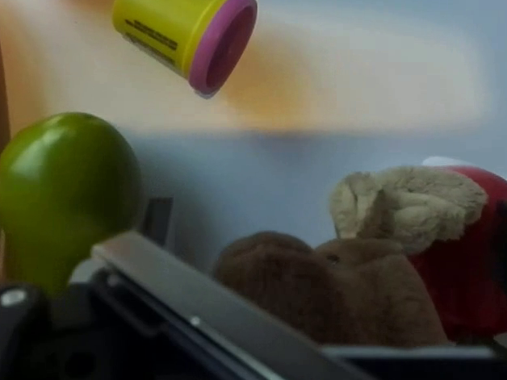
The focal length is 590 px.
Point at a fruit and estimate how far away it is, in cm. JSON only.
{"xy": [68, 174], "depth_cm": 25.4}
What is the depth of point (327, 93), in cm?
29.9
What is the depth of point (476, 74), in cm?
29.4
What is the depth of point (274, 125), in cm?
30.1
